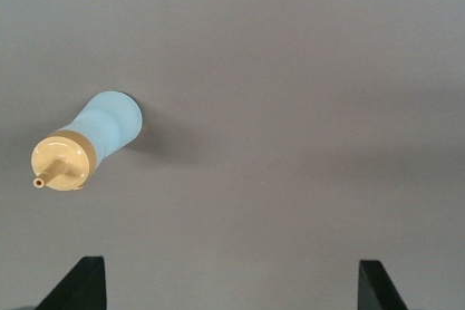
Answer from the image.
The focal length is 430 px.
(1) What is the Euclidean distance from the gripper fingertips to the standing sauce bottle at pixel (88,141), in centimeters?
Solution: 28.4 centimeters
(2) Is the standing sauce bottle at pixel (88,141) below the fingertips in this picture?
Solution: no
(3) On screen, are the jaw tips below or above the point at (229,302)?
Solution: above
